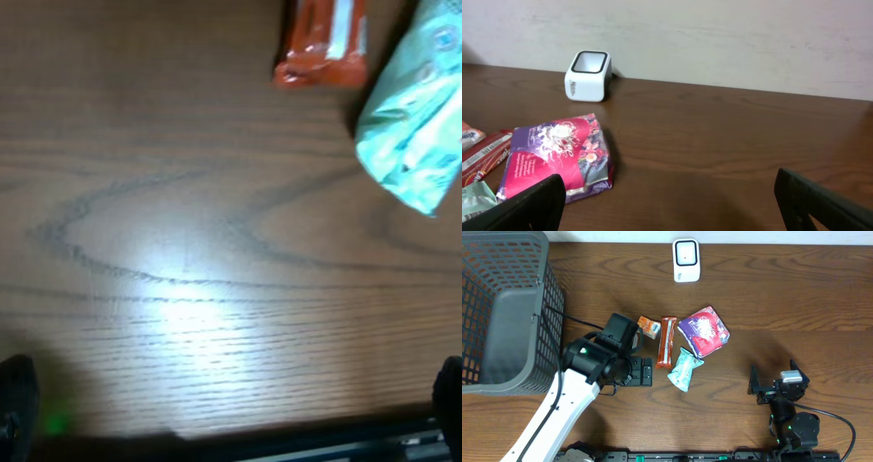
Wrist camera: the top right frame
the scanner at (588, 76) forward offset from the gripper tips along the gripper's axis	378 millimeters.
the pouch at (559, 157) separation from fingertips	199 millimeters.
the scanner at (588, 76) left/right of gripper	Left.
